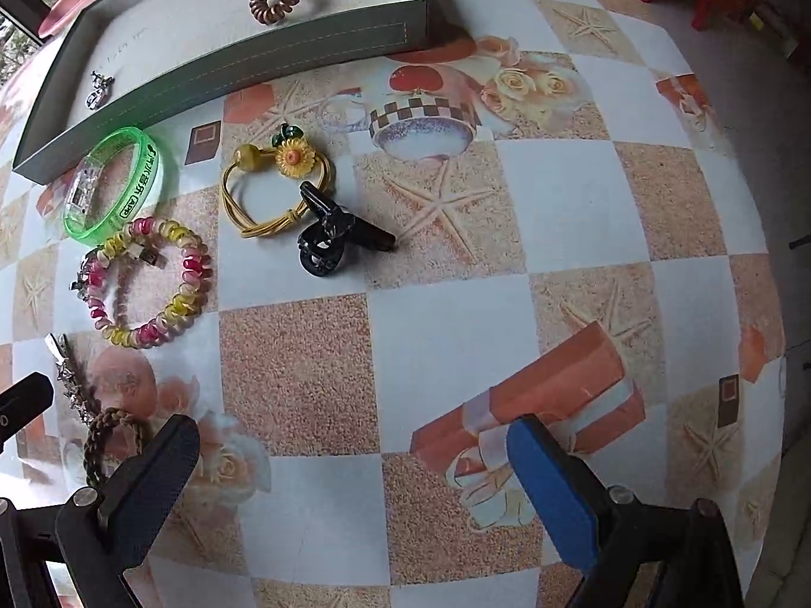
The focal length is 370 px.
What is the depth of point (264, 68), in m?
0.156
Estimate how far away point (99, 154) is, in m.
0.174
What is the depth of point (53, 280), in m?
0.180
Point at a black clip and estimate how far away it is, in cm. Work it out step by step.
Pixel: (323, 241)
Endpoints: (311, 273), (350, 212)
Size in the image = √((350 - 311)² + (273 - 212)²) = 72 px
Actual size ≈ 2.9 cm
Distance from the camera = focal length × actual size / size in the image = 370 × 2.9 / 72 = 14.9 cm
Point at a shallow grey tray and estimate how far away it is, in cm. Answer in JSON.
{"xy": [383, 35], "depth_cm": 14.3}
